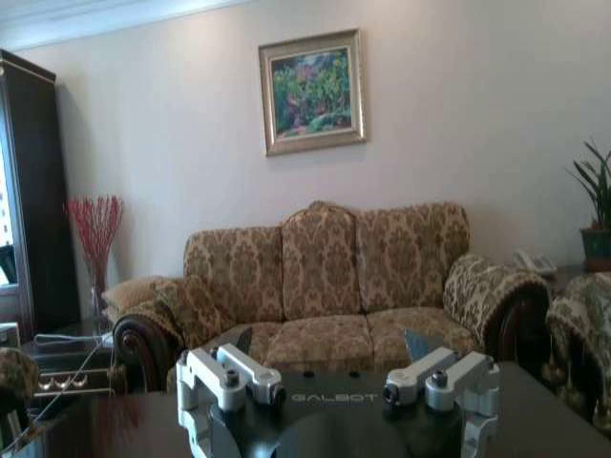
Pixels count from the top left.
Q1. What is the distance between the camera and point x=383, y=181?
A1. Close to 2.43 m.

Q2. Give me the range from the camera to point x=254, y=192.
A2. Looks like 2.54 m.

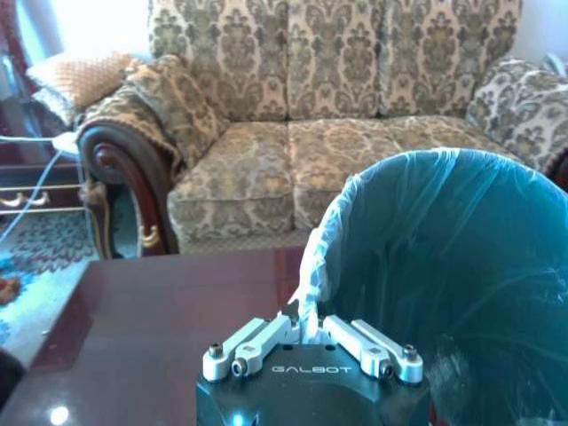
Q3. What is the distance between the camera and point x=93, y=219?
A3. Close to 1.34 m.

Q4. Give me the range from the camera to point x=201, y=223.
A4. Looks like 1.25 m.

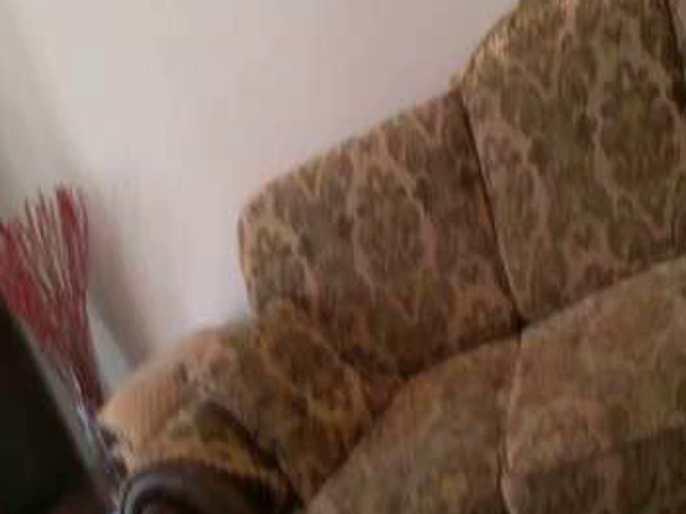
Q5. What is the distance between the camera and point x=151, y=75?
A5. Close to 2.26 m.

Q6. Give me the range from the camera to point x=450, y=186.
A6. Looks like 1.69 m.

